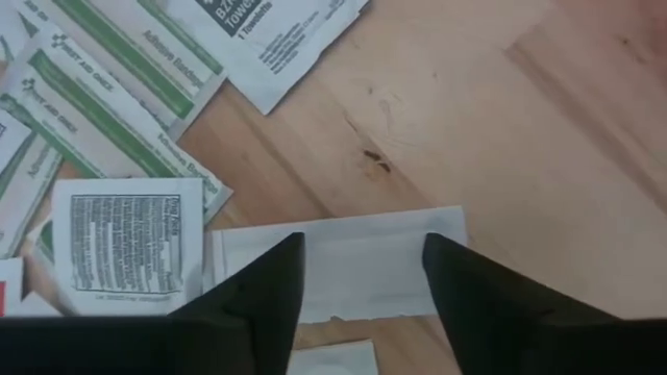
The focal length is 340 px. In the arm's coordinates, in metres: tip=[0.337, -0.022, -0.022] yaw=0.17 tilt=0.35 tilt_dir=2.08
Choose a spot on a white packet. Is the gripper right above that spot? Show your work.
White packet: pixel (128, 224)
Where the gripper would land: (366, 244)
Offset right in the picture ≈ -0.073 m
Offset up in the picture ≈ 0.007 m
Picture right, in the arm's axes = (cos(yaw), sin(yaw)) = (cos(0.17), sin(0.17)) = (0.986, 0.169)
Picture up, in the arm's axes = (-sin(yaw), cos(yaw)) = (-0.169, 0.986)
Move = offset right * picture right + offset up * picture up = -0.073 * (0.986, 0.169) + 0.007 * (-0.169, 0.986) = (-0.073, -0.005) m
New position = tip + move = (0.337, -0.022) + (-0.073, -0.005) = (0.264, -0.027) m
Length of the move = sqrt((-0.073)^2 + (-0.005)^2) = 0.073 m
Lined up (within 0.02 m)? 0.073 >= 0.02, so no
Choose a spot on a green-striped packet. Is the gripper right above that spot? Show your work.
Green-striped packet: pixel (60, 94)
Where the gripper would land: (366, 244)
Offset right in the picture ≈ -0.096 m
Offset up in the picture ≈ 0.048 m
Picture right, in the arm's axes = (cos(yaw), sin(yaw)) = (cos(0.17), sin(0.17)) = (0.986, 0.169)
Picture up, in the arm's axes = (-sin(yaw), cos(yaw)) = (-0.169, 0.986)
Move = offset right * picture right + offset up * picture up = -0.096 * (0.986, 0.169) + 0.048 * (-0.169, 0.986) = (-0.103, 0.031) m
New position = tip + move = (0.337, -0.022) + (-0.103, 0.031) = (0.234, 0.009) m
Length of the move = sqrt((-0.103)^2 + 0.031^2) = 0.108 m
Lined up (within 0.02 m)? 0.108 >= 0.02, so no
